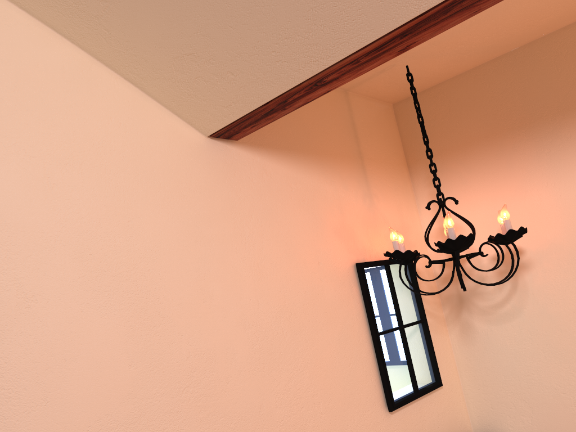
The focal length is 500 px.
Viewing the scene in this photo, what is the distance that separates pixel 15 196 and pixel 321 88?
902mm

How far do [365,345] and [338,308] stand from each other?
215 millimetres

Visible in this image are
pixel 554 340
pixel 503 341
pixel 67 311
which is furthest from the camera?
pixel 503 341

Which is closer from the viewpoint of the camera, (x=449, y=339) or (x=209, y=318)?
(x=209, y=318)

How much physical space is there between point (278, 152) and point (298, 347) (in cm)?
78

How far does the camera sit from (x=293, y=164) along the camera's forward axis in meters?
2.07

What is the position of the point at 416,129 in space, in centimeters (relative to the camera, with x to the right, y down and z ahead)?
(69, -57, 270)

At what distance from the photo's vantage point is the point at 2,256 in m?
1.21

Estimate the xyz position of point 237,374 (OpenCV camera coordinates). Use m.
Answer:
(-0.16, 0.45, 1.62)

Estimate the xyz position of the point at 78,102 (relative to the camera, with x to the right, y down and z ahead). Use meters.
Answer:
(-0.62, -0.39, 1.47)

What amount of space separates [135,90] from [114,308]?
0.71m

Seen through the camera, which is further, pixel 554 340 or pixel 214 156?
pixel 554 340

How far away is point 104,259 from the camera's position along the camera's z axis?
1.39m

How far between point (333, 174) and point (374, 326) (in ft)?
2.28

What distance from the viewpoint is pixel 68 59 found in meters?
1.48

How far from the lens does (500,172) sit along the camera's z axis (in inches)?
93.8

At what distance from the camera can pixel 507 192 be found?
2363 millimetres

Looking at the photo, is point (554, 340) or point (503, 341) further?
point (503, 341)

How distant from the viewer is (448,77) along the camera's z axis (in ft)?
8.38

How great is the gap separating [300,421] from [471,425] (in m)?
1.23

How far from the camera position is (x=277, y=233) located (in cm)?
190

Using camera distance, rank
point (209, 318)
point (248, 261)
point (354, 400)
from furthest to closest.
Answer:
point (354, 400) > point (248, 261) > point (209, 318)

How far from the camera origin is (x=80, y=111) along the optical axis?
4.79 ft
